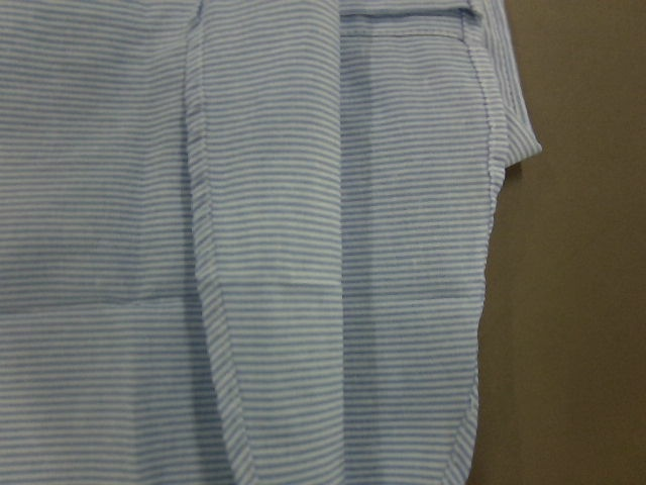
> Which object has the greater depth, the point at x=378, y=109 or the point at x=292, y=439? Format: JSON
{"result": "point at x=378, y=109"}
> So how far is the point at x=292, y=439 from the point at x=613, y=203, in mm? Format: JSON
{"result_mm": 164}
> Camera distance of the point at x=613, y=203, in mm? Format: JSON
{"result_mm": 198}
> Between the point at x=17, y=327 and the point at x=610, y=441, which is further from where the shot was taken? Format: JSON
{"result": "point at x=610, y=441"}
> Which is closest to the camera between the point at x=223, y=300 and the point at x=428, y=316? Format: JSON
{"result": "point at x=223, y=300"}
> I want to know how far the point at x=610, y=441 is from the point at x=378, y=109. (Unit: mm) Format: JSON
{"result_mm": 156}
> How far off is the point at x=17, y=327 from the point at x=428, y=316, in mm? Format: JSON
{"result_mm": 139}
